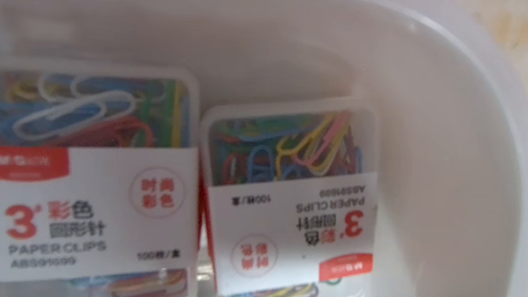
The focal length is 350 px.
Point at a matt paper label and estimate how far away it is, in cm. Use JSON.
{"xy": [290, 229], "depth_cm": 10.3}
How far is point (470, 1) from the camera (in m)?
0.128
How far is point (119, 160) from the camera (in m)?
0.086
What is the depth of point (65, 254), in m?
0.088
